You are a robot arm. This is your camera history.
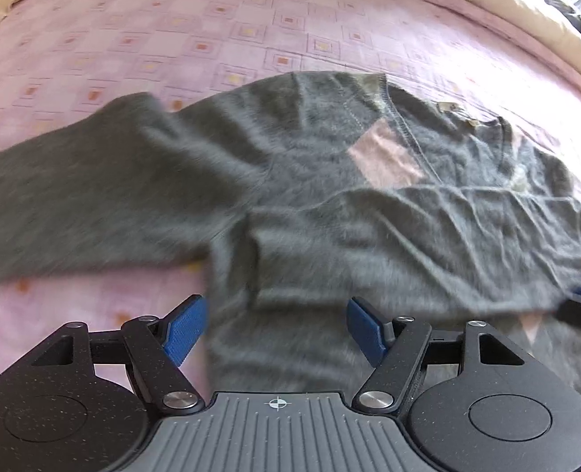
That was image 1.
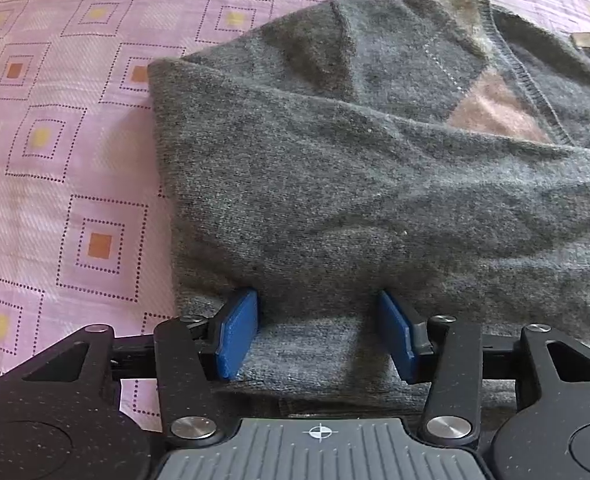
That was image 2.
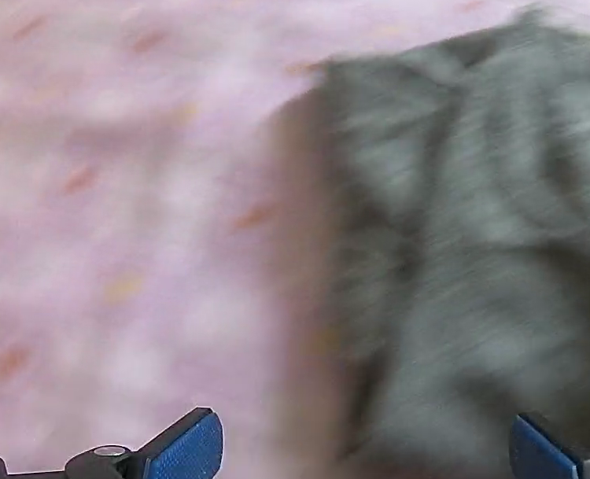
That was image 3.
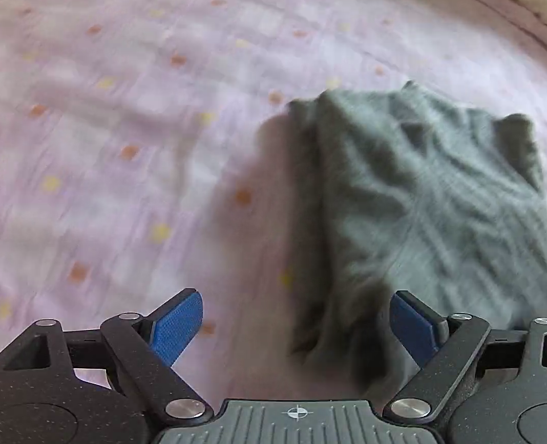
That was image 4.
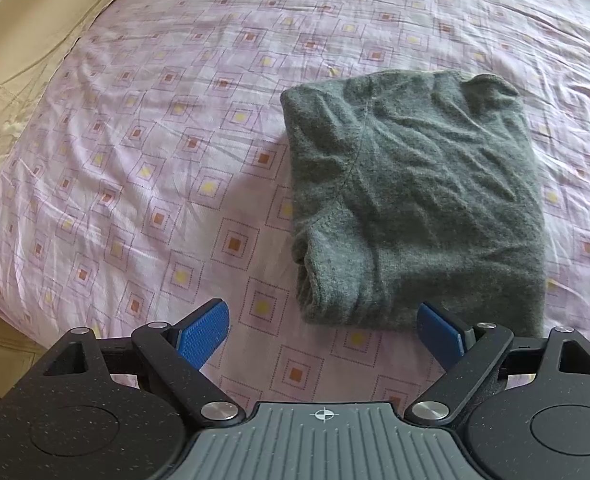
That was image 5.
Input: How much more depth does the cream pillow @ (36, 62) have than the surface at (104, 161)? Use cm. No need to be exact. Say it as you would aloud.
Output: nine centimetres
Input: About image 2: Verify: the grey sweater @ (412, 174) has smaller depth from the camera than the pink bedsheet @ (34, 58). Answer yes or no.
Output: yes
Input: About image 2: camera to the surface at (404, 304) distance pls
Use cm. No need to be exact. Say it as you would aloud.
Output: twelve centimetres
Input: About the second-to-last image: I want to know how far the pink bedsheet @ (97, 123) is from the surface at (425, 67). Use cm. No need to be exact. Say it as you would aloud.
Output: thirty-one centimetres
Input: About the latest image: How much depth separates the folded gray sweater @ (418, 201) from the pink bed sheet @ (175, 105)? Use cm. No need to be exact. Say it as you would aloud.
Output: twelve centimetres
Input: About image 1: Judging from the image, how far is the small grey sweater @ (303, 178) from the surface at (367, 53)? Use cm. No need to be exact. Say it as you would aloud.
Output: twenty-two centimetres
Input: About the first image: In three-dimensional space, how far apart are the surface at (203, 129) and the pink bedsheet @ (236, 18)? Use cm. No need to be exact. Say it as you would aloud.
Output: twenty-one centimetres
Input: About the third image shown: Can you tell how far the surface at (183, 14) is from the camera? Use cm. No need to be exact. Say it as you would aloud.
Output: thirty centimetres
